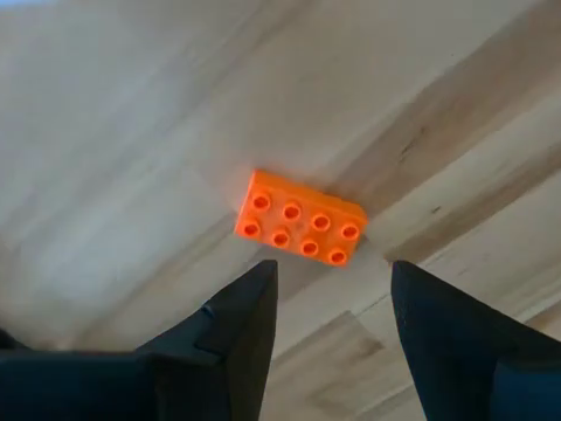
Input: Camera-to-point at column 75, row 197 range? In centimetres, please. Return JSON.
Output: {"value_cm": 20.6}
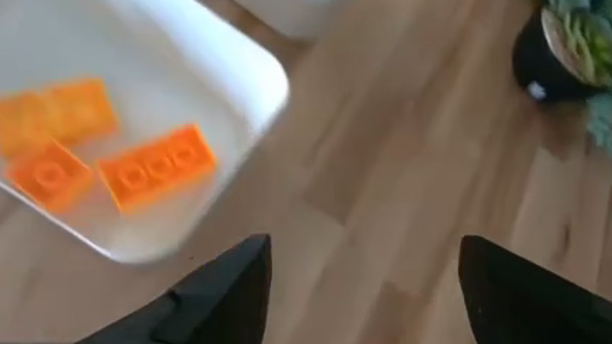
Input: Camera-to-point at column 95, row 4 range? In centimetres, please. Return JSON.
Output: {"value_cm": 30.9}
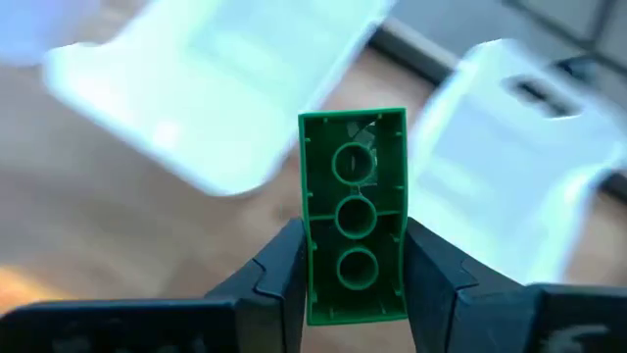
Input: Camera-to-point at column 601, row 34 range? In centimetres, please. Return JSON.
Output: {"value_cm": 34.7}
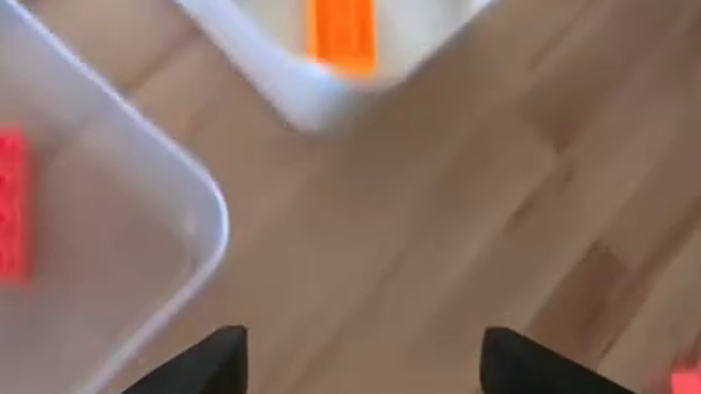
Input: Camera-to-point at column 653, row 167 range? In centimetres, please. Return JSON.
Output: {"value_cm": 35.0}
